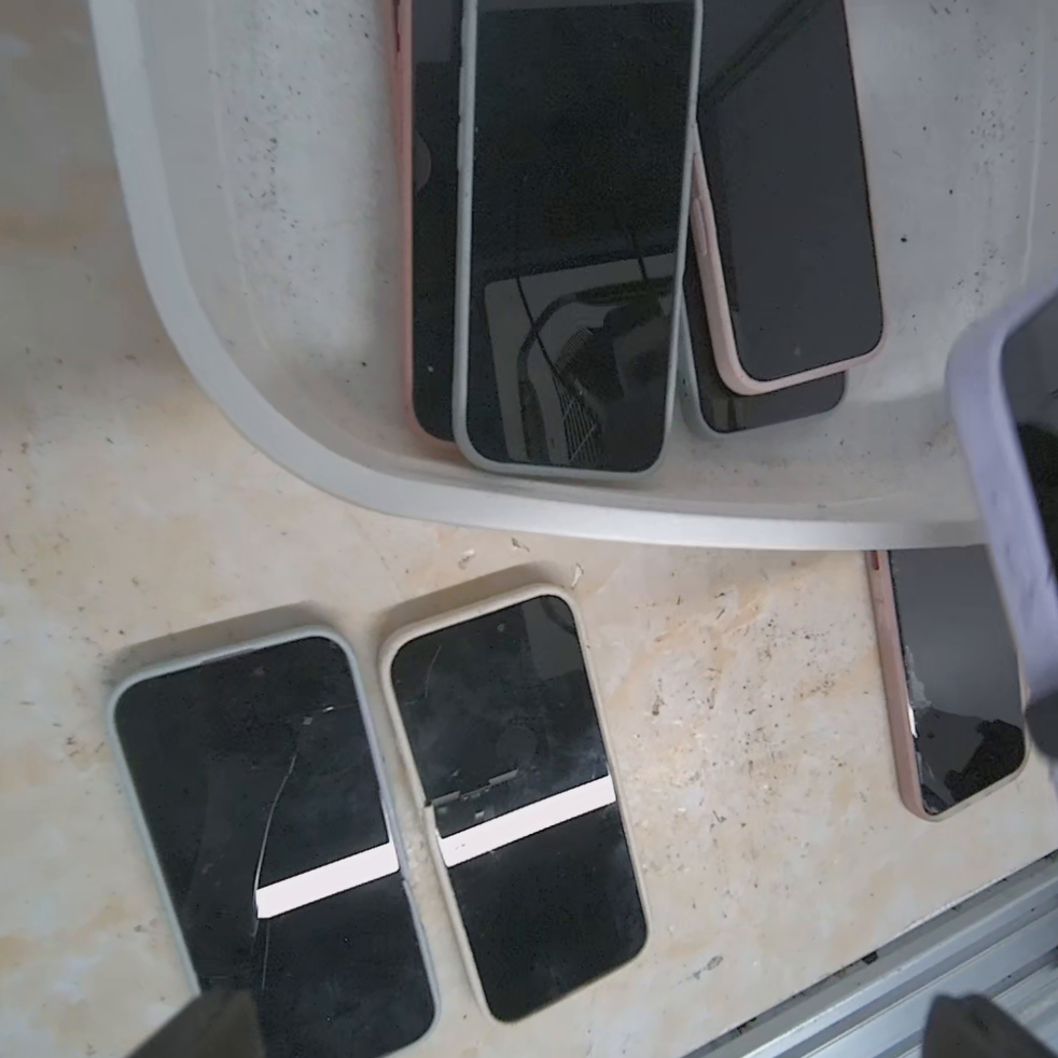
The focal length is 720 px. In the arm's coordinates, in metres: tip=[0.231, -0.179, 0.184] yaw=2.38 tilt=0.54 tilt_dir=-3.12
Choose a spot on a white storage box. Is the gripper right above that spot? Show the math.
White storage box: pixel (1034, 36)
Spot straight below the gripper: (374, 708)
Error right in the picture ≈ 0.275 m
Error up in the picture ≈ 0.250 m
Picture right, in the arm's axes = (cos(yaw), sin(yaw)) = (cos(2.38), sin(2.38)) = (-0.724, 0.690)
Picture up, in the arm's axes = (-sin(yaw), cos(yaw)) = (-0.690, -0.724)
Move = error right × picture right + error up × picture up = 0.275 × (-0.724, 0.690) + 0.250 × (-0.690, -0.724) = (-0.372, 0.009) m
New position = tip + move = (0.231, -0.179) + (-0.372, 0.009) = (-0.141, -0.170) m
Distance to move = √((-0.372)² + 0.009²) = 0.372 m
Lined up (within 0.02 m)? 0.372 ≥ 0.02, so no
